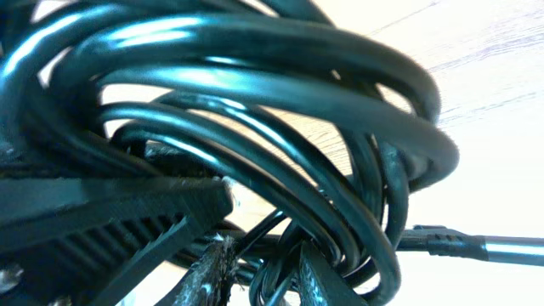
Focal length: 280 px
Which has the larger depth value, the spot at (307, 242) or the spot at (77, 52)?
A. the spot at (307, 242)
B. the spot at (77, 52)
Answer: A
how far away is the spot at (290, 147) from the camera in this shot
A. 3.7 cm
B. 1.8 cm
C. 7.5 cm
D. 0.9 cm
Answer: C
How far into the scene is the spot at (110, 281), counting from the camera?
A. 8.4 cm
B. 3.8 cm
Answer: A
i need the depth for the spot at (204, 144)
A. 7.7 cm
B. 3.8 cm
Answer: A
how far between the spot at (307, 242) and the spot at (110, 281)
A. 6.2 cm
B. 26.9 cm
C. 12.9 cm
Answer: A
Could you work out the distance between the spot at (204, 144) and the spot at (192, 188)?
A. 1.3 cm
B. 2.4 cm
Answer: A
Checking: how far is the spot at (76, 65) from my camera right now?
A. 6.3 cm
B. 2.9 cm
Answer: A
